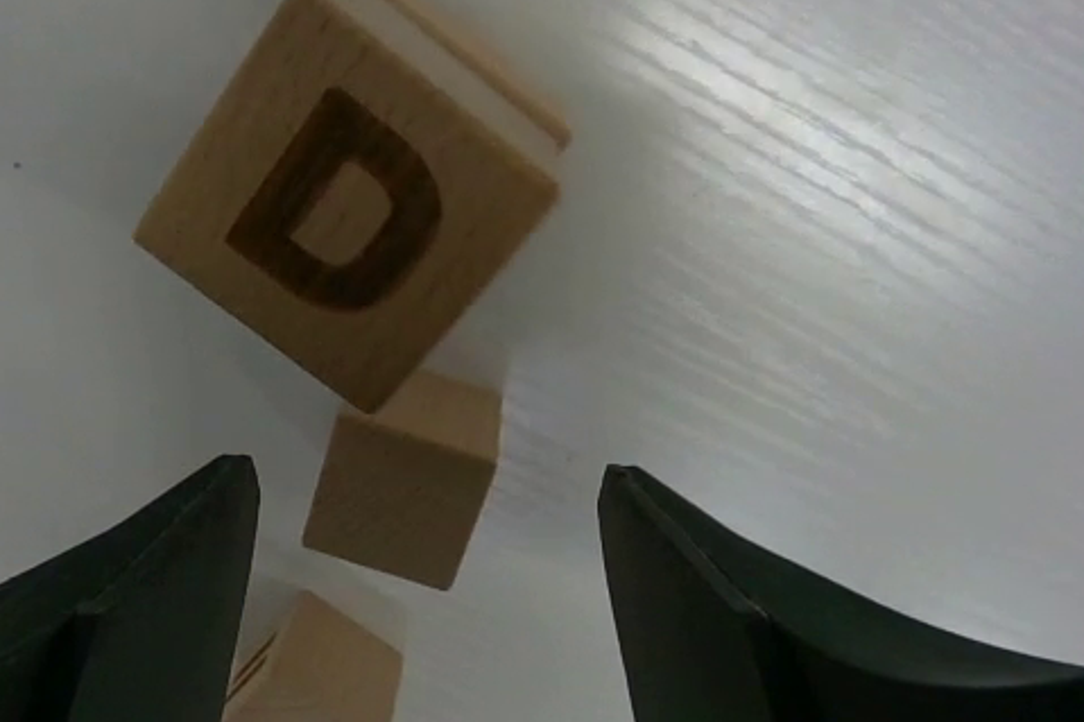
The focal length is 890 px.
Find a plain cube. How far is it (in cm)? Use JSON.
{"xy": [403, 478], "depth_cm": 15.9}
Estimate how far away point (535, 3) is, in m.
0.154
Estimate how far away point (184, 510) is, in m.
0.113
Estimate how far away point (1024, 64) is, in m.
0.150
